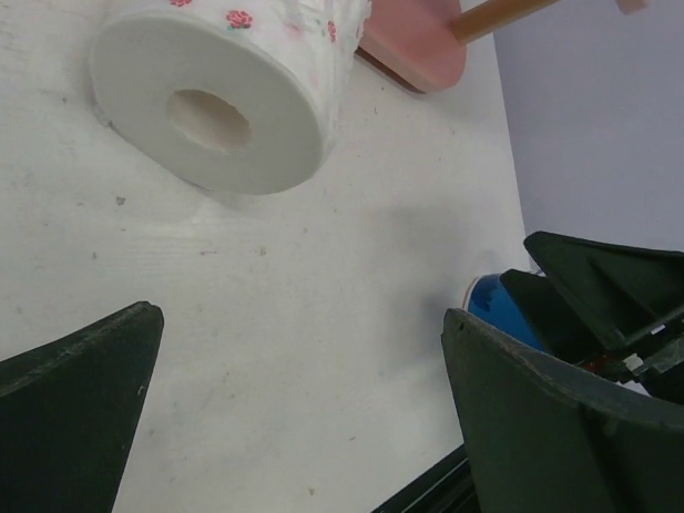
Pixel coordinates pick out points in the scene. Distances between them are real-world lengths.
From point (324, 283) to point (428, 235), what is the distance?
6.33 inches

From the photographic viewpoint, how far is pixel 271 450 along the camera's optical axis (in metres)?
0.281

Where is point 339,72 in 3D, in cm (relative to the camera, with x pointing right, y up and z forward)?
(-0.1, 8.2, 21.4)

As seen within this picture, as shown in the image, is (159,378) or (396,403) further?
(396,403)

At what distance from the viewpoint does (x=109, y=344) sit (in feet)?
0.366

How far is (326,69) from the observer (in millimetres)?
199

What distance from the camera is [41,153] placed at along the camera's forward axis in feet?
0.674

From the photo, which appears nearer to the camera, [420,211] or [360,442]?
[360,442]

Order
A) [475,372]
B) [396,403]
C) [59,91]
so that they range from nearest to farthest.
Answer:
1. [475,372]
2. [59,91]
3. [396,403]

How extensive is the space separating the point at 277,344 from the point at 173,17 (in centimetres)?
19.1

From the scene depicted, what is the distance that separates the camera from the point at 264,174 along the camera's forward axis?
0.788 feet

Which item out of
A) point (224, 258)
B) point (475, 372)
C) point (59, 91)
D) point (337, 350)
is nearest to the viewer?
point (475, 372)

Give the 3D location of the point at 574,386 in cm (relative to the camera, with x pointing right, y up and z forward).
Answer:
(4.2, -2.3, 8.8)

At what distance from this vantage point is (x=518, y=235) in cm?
65.0

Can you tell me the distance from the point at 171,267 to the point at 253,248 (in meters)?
0.058

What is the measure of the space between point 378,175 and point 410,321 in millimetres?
128

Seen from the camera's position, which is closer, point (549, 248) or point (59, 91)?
point (59, 91)

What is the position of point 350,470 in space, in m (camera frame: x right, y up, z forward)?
(0.006, -0.149, 0.332)

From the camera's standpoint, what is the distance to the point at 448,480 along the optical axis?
43.2cm

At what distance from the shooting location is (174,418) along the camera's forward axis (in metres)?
0.237

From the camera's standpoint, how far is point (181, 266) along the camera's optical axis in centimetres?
25.2

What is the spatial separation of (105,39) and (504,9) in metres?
0.416

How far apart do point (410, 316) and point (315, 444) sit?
151 millimetres
